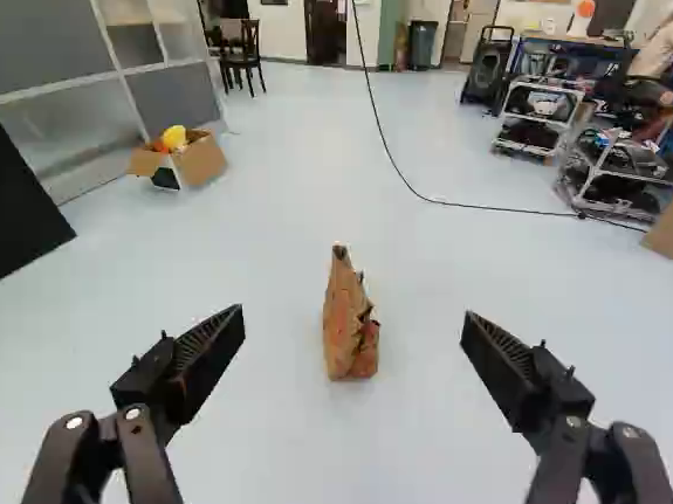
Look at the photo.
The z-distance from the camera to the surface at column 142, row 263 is 1.55 metres.
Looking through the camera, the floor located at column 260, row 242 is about 1.67 metres away.
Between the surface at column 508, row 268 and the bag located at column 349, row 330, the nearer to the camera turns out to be the bag located at column 349, row 330.
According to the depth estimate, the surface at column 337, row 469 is 0.82 metres from the camera.
